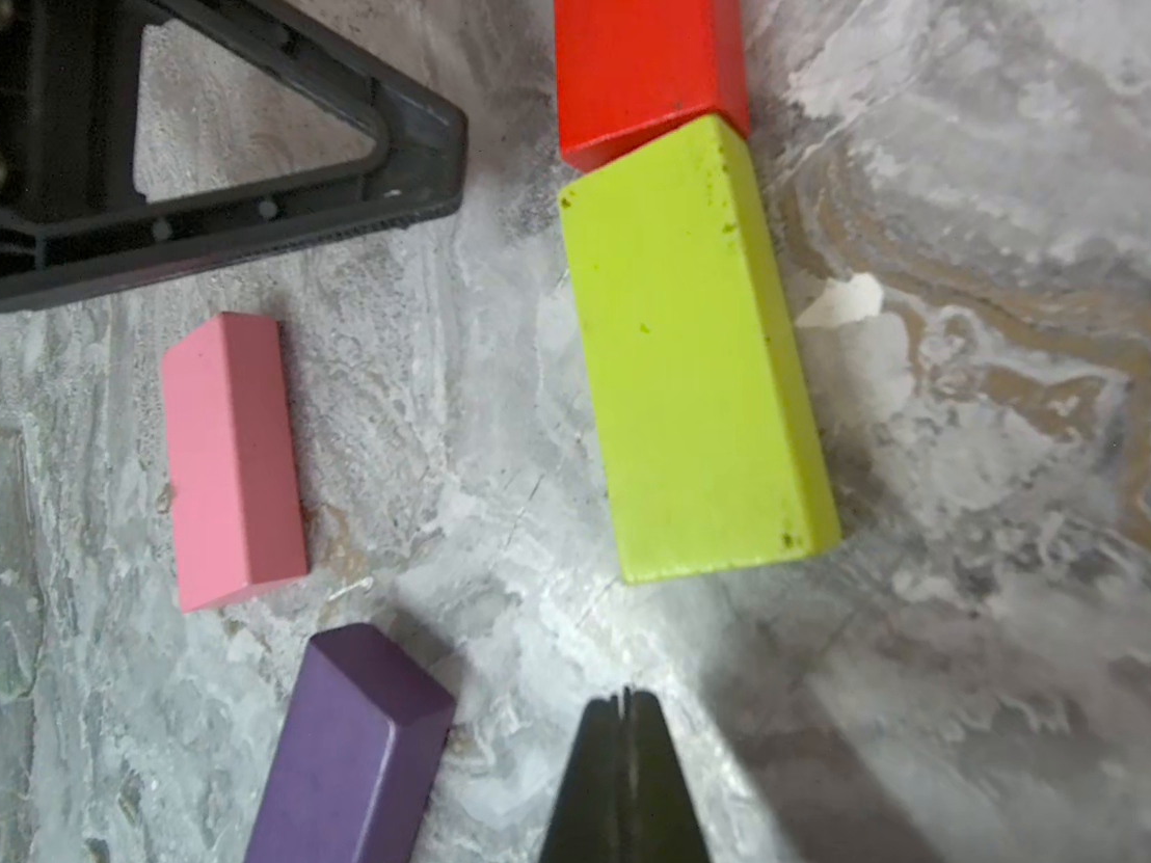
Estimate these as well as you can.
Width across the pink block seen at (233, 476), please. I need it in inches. Around 1.2 inches, I'd say.
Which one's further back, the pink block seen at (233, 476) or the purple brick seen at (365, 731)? the pink block
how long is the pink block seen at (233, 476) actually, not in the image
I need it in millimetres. Roughly 60 millimetres.
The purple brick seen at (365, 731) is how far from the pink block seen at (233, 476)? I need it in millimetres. About 62 millimetres.
